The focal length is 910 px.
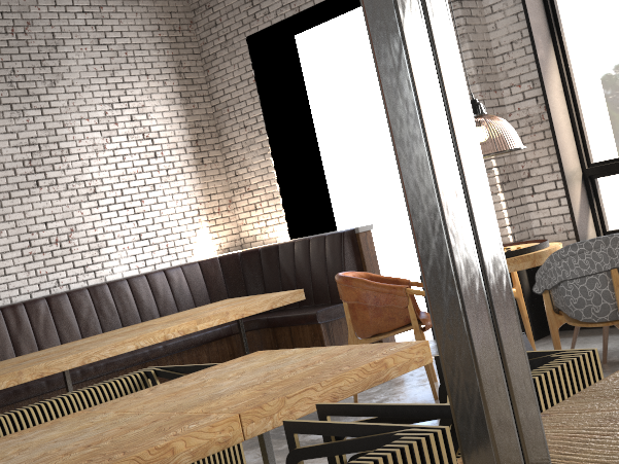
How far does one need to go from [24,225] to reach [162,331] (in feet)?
8.12

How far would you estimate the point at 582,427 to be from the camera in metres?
0.99

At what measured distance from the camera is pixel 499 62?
7634 mm

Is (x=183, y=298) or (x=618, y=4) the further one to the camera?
(x=183, y=298)

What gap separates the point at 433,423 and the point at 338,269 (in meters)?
3.23

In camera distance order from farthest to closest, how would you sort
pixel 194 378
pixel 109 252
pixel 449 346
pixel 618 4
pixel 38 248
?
1. pixel 109 252
2. pixel 38 248
3. pixel 618 4
4. pixel 194 378
5. pixel 449 346

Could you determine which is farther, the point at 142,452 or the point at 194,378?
the point at 194,378

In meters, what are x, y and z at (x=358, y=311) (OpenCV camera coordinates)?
(0.32, 0.53, 6.16)

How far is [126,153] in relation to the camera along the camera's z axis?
9253mm

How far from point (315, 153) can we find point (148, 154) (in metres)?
1.87

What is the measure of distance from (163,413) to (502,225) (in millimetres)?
4783

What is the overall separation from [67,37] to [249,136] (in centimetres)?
218

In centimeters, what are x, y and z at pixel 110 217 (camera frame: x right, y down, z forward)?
(-199, -14, 901)

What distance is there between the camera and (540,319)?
7.48 meters

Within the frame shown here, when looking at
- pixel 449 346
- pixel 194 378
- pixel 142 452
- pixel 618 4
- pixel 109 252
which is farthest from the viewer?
pixel 109 252

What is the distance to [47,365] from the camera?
591 centimetres

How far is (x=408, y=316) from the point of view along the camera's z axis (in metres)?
6.07

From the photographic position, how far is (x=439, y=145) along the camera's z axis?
83 cm

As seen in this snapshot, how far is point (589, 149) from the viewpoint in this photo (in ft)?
24.7

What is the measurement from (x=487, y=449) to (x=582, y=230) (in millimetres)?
6853

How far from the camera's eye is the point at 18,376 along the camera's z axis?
5754mm

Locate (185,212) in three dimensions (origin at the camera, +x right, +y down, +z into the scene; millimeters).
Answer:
(-1323, -209, 9697)

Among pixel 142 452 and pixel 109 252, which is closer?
pixel 142 452
